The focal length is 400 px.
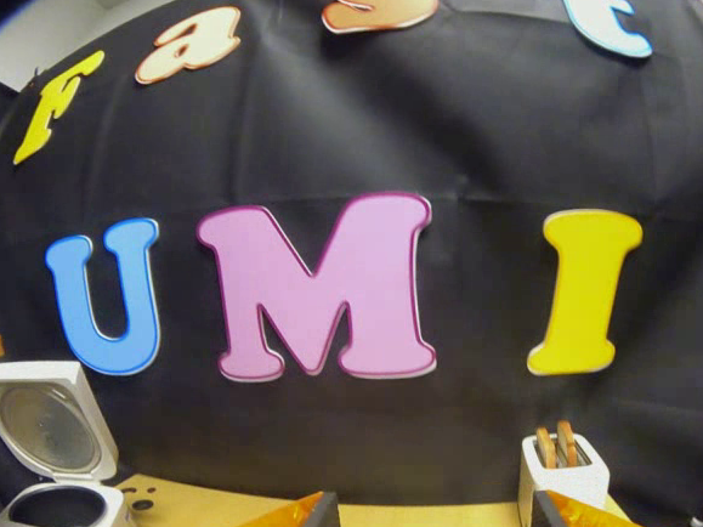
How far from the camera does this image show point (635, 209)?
477 millimetres

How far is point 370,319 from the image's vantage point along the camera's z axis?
1.846 feet

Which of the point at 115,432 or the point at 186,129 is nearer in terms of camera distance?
the point at 186,129

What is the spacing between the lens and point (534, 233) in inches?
20.44

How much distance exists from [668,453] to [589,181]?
1.859ft

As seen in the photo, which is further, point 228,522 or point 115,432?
point 115,432

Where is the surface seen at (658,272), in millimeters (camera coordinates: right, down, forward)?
(480, -7, 476)

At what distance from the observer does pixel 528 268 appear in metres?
0.527

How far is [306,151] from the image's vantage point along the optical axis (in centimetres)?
56.9

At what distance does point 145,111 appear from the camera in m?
0.614

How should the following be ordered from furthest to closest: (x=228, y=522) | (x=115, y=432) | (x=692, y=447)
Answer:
(x=115, y=432)
(x=228, y=522)
(x=692, y=447)

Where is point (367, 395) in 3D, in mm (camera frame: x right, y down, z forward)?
(21, 235, 581)

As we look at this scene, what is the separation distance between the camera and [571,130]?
497mm

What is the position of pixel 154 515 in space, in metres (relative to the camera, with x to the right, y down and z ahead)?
(-0.459, 0.554, 0.577)

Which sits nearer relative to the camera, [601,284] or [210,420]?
[601,284]

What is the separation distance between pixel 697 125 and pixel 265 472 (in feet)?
3.541

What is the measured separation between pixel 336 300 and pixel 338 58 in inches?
17.97

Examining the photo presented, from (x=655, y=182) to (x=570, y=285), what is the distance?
0.247 meters

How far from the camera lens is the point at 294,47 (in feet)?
1.929

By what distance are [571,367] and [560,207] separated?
294mm

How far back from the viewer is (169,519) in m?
0.569

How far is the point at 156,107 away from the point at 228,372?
567 millimetres

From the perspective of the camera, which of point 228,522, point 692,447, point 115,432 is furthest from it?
point 115,432
